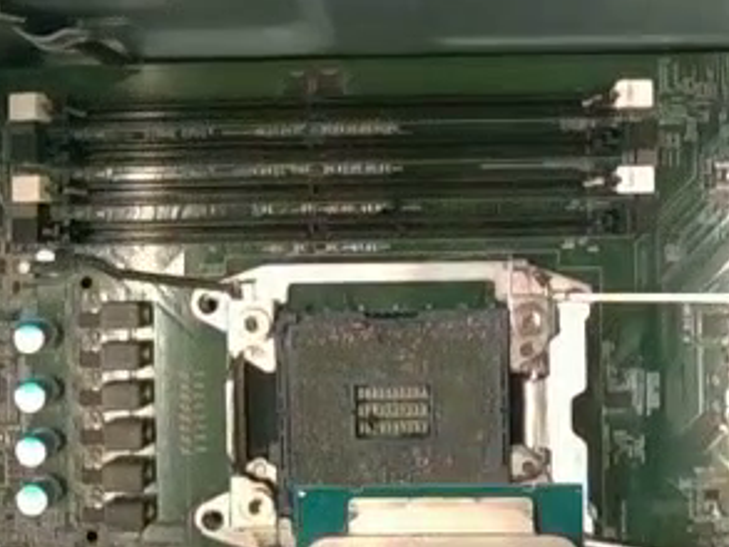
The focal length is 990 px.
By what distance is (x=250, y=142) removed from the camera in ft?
0.832

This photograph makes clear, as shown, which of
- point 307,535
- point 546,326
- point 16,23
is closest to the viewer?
point 307,535

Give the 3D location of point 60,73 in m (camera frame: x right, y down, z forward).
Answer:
(-0.079, -0.052, 0.256)

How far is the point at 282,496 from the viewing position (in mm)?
251

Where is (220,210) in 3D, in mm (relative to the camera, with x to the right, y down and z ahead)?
(-37, -16, 255)

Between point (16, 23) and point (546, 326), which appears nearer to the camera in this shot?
point (16, 23)

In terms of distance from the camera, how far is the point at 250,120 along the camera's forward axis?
254 mm

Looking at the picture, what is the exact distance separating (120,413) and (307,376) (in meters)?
0.049

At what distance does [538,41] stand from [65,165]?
0.401ft

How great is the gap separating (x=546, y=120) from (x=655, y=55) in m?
0.033

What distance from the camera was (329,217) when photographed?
25.3cm

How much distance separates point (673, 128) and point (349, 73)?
84 millimetres

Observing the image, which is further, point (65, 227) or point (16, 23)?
point (65, 227)

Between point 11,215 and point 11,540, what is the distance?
86mm

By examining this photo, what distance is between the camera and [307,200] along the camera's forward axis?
254mm

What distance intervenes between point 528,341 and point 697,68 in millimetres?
83

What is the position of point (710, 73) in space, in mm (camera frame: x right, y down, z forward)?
(89, -51, 252)

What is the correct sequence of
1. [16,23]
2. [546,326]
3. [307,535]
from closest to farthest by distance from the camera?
1. [307,535]
2. [16,23]
3. [546,326]

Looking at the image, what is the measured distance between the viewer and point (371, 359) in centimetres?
25.1

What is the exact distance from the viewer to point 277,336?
252 millimetres

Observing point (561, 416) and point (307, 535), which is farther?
point (561, 416)

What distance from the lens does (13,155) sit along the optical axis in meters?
0.241

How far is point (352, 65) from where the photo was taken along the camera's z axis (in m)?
0.254
